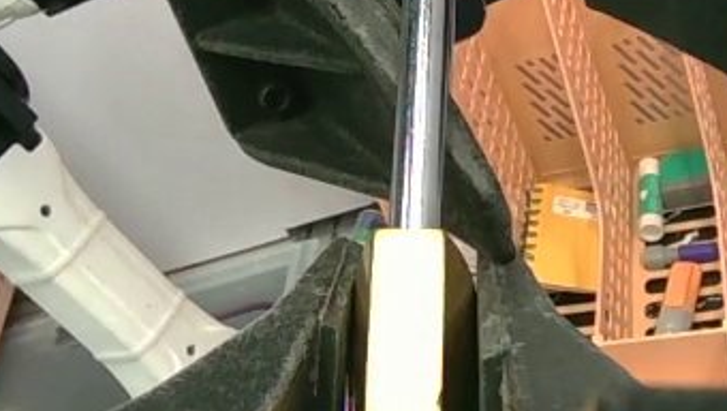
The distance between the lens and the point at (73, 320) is 21.2 inches.
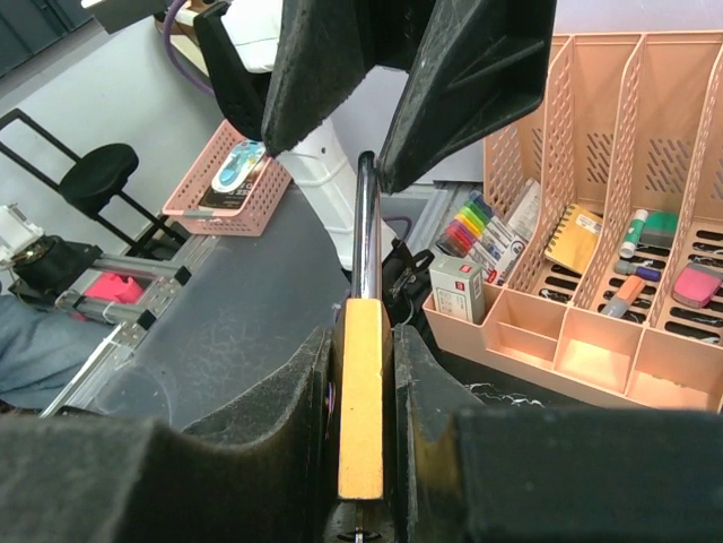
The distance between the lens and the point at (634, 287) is 23.8 inches.
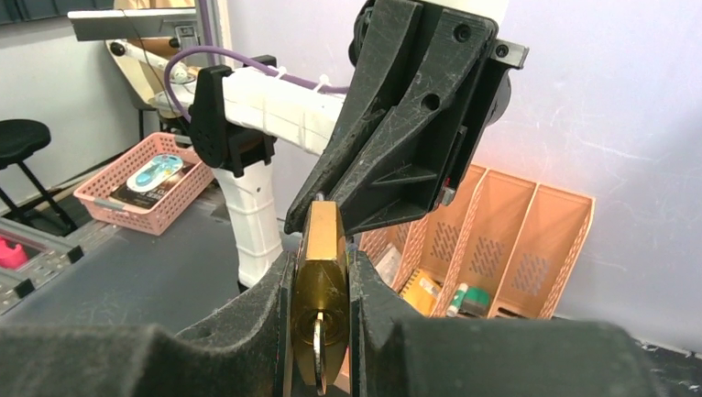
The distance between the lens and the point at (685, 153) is 23.3 inches.
